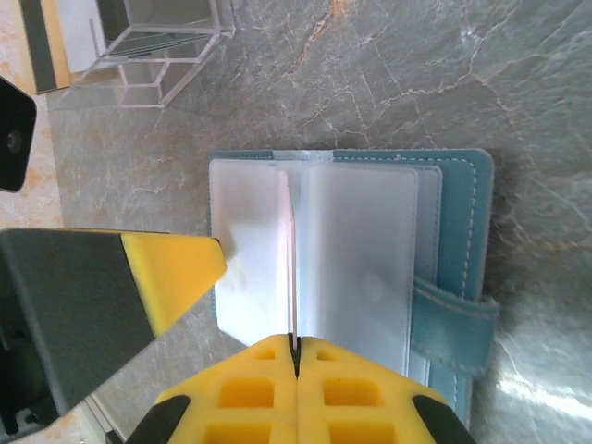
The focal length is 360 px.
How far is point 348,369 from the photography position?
0.07 metres

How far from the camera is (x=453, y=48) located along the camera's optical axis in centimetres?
10.8

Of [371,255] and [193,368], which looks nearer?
[371,255]

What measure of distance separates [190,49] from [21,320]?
0.15m

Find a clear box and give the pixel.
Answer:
(157, 42)

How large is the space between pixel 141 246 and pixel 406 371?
0.311 ft

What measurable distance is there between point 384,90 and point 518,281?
0.247 feet

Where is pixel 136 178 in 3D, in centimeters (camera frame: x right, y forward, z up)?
(-13.7, 30.2, 3.4)

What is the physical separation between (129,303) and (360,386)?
8.0 cm

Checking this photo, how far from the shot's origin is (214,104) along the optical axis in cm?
20.4

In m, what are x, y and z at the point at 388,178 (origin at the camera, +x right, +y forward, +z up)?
(0.028, 0.113, 0.013)

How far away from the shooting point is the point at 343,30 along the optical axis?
13.6cm

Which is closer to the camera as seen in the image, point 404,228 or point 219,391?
point 219,391

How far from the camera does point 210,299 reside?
23.6 centimetres

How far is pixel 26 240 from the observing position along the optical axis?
0.11 meters

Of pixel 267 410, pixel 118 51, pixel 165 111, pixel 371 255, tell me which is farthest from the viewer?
pixel 165 111

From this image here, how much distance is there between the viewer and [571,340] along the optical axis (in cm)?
9.6

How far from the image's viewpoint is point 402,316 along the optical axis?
0.373 ft
